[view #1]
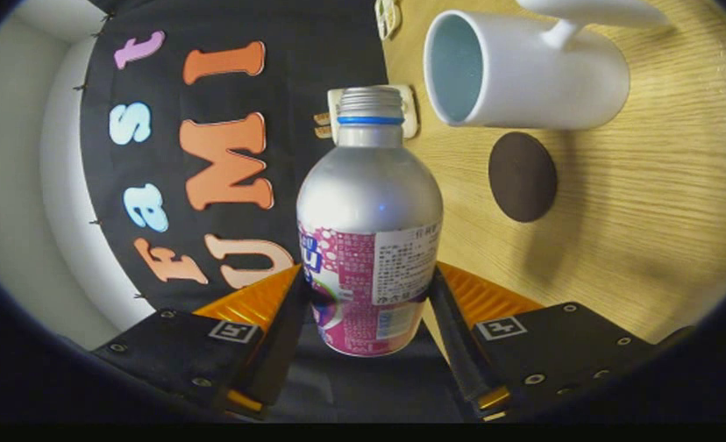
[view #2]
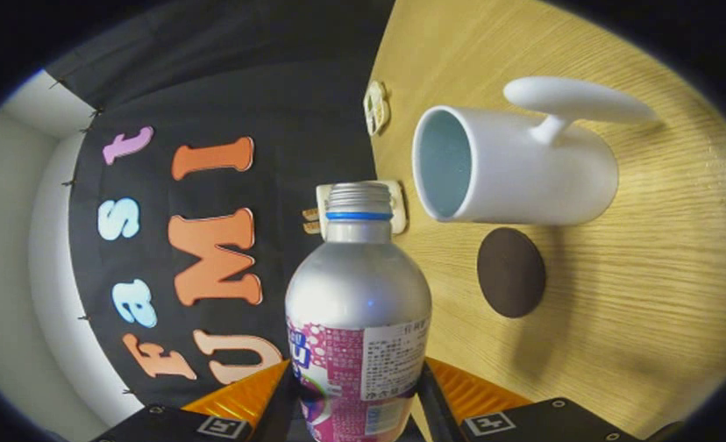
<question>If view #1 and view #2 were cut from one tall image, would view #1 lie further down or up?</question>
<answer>down</answer>
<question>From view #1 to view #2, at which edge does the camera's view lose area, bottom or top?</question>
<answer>bottom</answer>
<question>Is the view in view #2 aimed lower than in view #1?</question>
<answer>no</answer>
